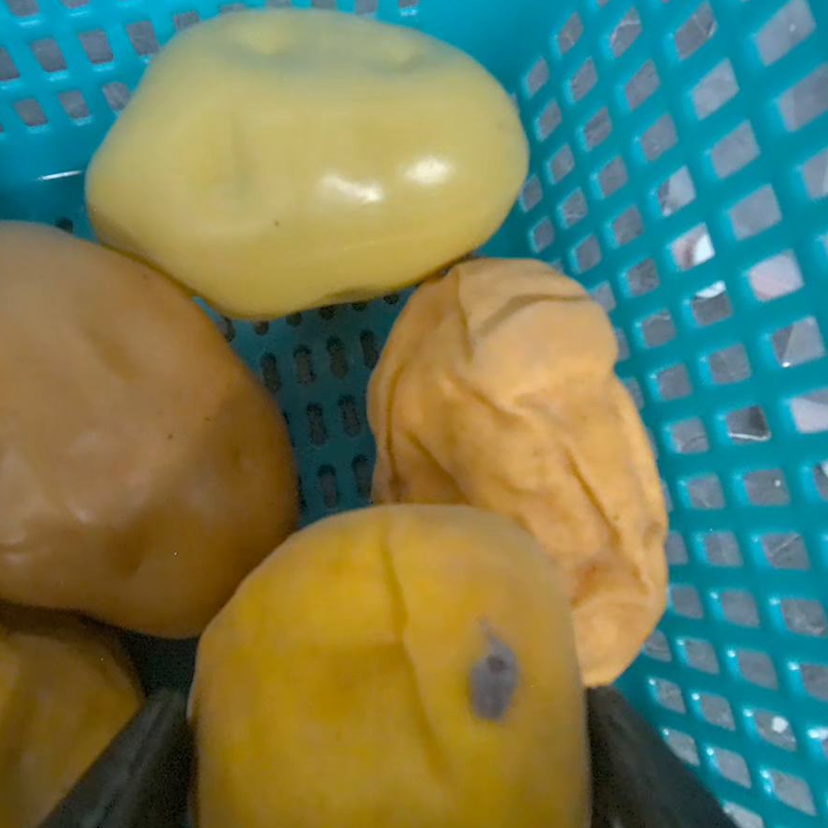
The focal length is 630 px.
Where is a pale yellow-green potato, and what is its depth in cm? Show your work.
Pixel: (310, 154)
Opposite edges: (149, 67), (466, 256)
Span in the image = sqrt((466 - 149)^2 + (256 - 67)^2) = 369 px
True span: about 7.0 cm
Distance = focal length * true span / span in the image = 630 * 7.0 / 369 = 12.0 cm
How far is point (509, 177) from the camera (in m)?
0.12
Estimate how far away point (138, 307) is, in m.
0.11
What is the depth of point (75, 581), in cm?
10.3
